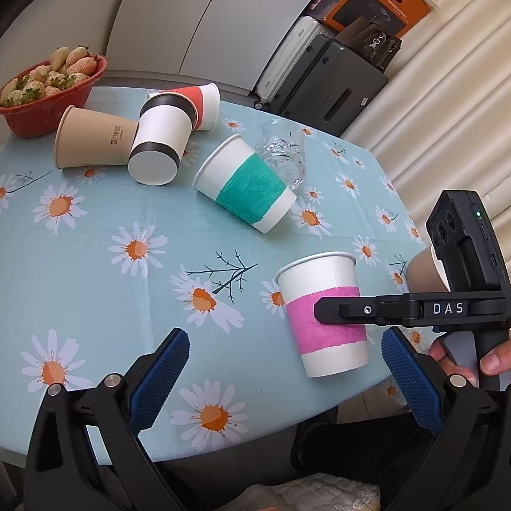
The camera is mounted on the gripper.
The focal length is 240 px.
(1) Measuring horizontal pixel position from the image's left edge, is the brown cup located at (104, 146) nearer to that edge than the teal-banded cup located at (235, 178)?
Solution: yes
(2) In the camera's image, would moving the teal-banded cup located at (235, 178) straight to the left head it toward the brown cup located at (104, 146)?
Solution: yes
